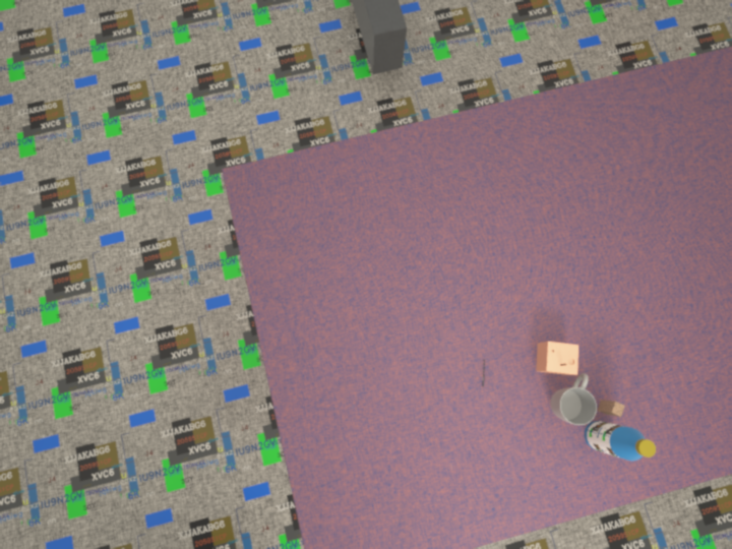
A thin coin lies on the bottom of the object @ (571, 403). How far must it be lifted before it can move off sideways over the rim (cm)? 6.2
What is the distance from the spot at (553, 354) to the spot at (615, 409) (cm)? 16.4
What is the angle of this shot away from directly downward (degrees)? 11
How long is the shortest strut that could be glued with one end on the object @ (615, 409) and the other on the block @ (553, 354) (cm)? 9.1
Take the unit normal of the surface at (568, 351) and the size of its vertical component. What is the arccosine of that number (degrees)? 0
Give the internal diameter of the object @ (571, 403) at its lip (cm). 7.3
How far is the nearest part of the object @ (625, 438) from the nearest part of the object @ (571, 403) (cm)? 2.5
